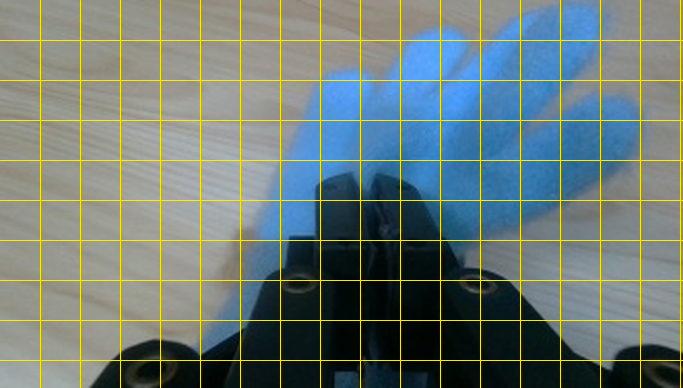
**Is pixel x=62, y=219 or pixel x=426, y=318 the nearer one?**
Pixel x=426, y=318.

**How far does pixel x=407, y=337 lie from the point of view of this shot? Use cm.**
Roughly 8 centimetres.

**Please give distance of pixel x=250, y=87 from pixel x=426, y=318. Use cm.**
Roughly 14 centimetres.

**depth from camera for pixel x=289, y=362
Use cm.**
Roughly 6 centimetres.

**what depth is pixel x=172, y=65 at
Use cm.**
Roughly 20 centimetres.

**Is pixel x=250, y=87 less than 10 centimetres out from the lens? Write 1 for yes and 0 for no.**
0

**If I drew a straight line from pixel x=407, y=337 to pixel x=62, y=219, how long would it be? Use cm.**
Roughly 15 centimetres.

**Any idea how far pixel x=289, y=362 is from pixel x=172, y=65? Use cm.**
Roughly 18 centimetres.

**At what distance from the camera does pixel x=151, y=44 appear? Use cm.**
Roughly 21 centimetres.

